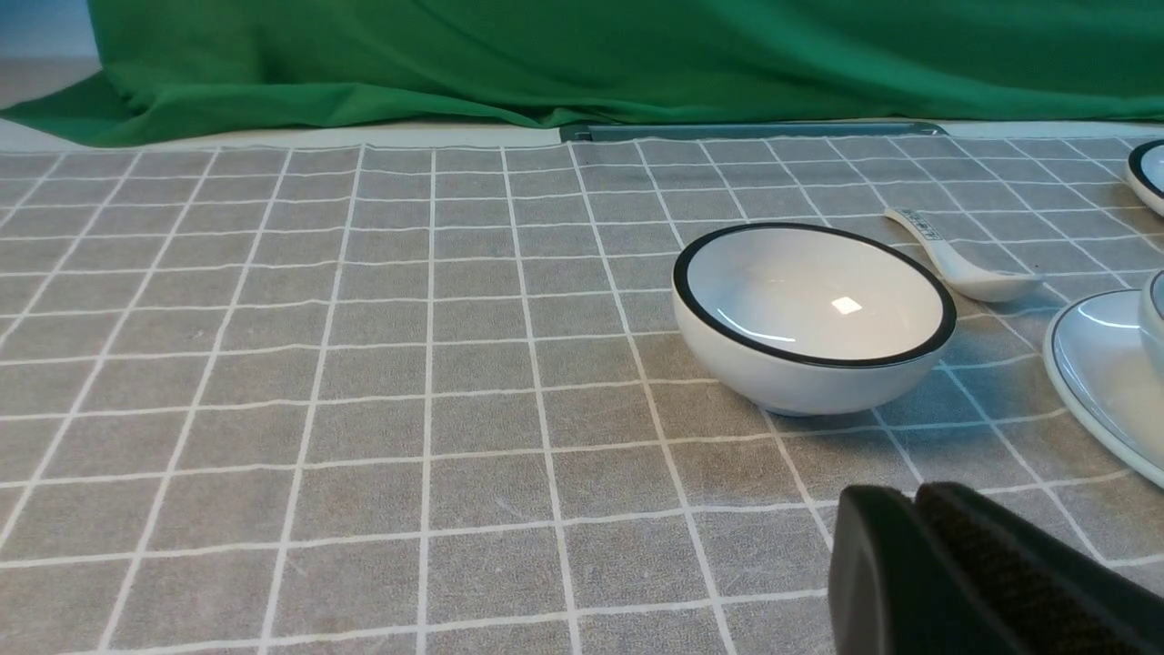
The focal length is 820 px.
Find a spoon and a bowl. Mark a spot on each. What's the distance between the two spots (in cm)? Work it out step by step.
Spoon: at (984, 285), depth: about 42.2 cm
Bowl: at (814, 315), depth: about 36.7 cm
Difference in the image plane: about 10.3 cm
Depth difference = 42.2 - 36.7 = 5.5 cm
Total distance = sqrt(difference in the image plane^2 + depth difference^2) = sqrt(10.3^2 + 5.5^2) = 11.7 cm
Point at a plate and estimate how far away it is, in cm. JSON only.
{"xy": [1109, 385], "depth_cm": 36.2}
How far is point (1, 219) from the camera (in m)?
0.450
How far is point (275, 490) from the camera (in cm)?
30.0
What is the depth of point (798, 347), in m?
0.353
